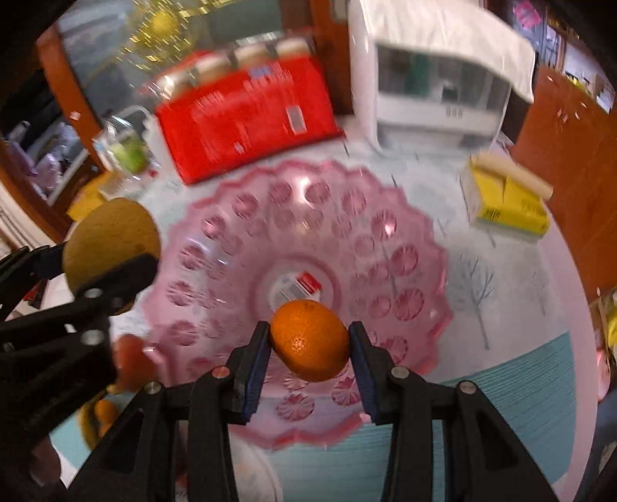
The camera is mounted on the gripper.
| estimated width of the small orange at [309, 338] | 0.043 m |
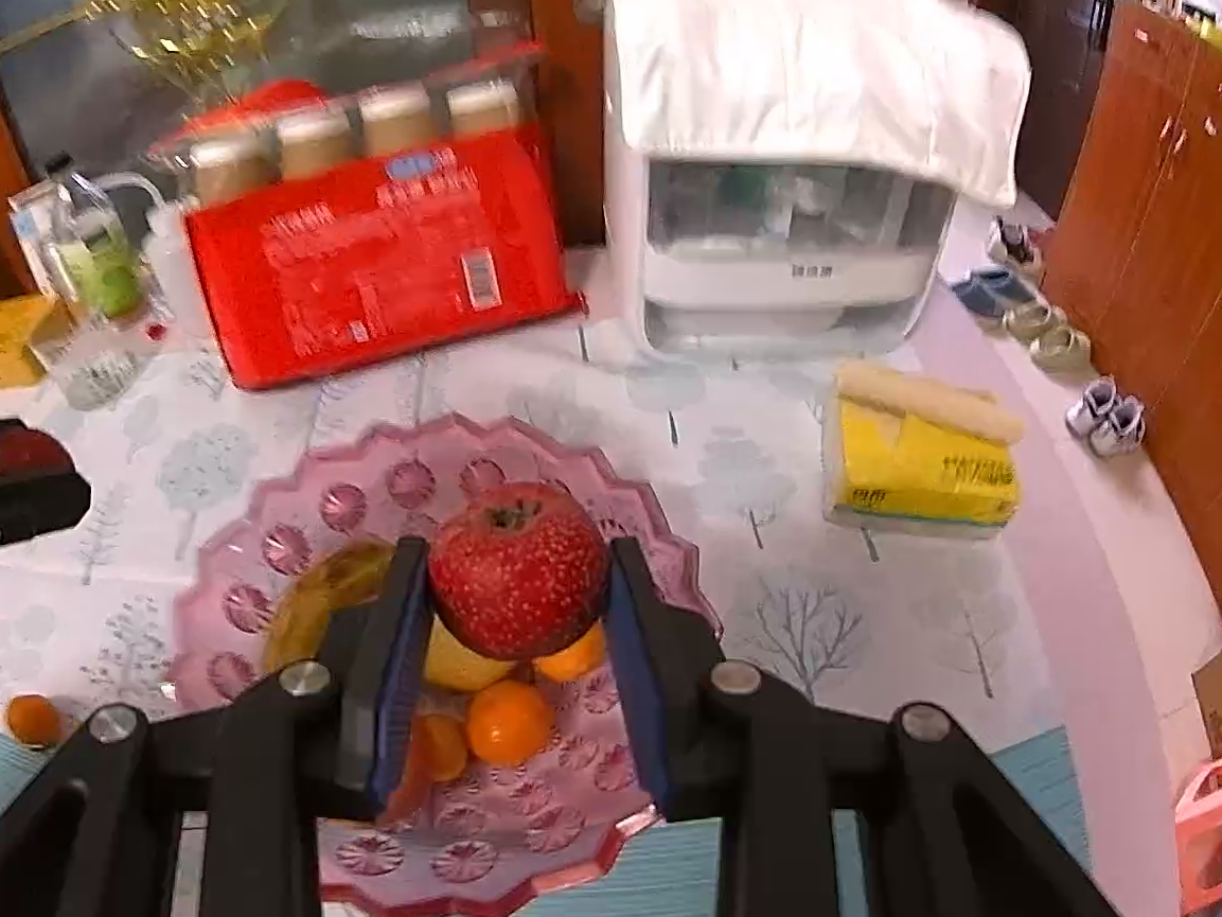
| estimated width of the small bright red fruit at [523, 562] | 0.030 m |
